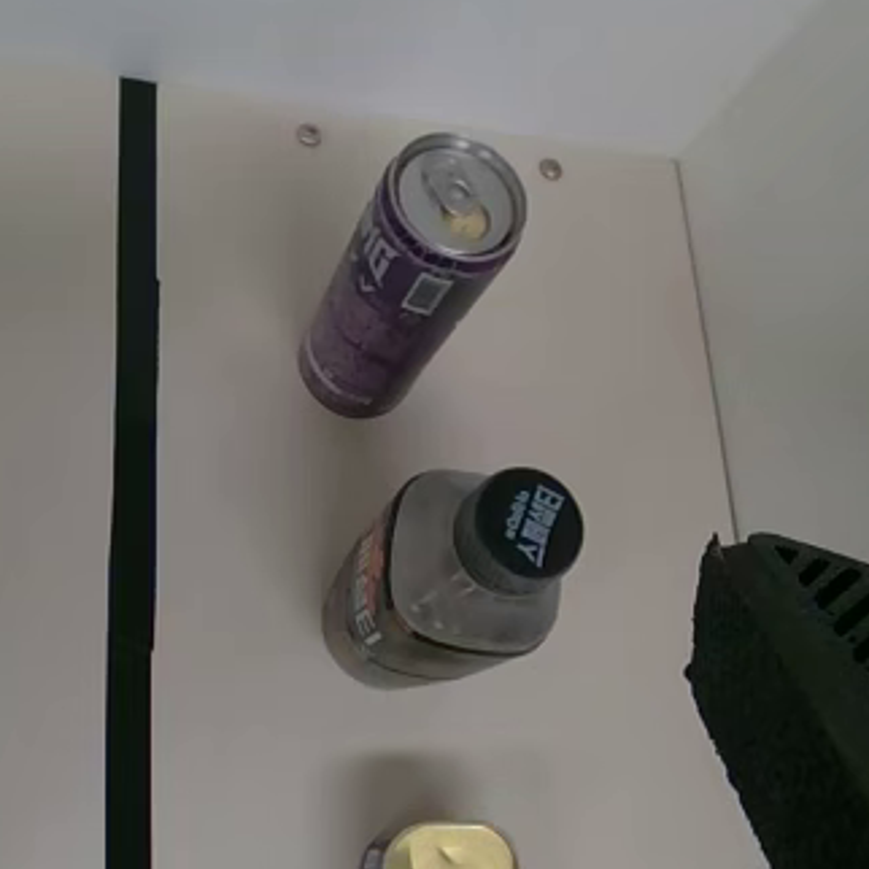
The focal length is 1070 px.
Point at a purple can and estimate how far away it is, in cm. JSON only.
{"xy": [446, 211], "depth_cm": 39.0}
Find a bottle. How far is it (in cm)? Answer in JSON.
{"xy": [446, 589], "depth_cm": 36.1}
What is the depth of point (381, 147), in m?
0.57
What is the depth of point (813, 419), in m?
0.52
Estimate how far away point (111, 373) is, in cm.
48.9
